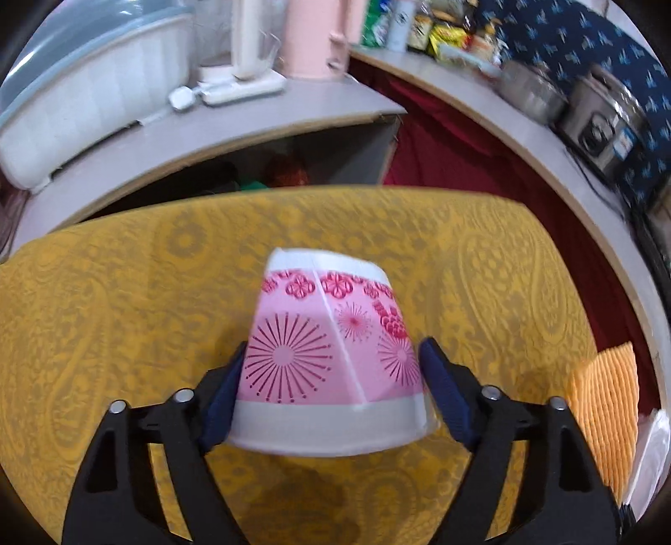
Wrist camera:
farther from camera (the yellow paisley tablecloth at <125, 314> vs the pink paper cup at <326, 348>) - The yellow paisley tablecloth.
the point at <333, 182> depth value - 61.9 cm.
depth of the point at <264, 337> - 9.1 cm.
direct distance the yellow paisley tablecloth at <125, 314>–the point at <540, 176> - 47.1 cm.
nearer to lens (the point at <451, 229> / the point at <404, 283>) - The point at <404, 283>.
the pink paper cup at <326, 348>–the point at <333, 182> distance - 58.7 cm.
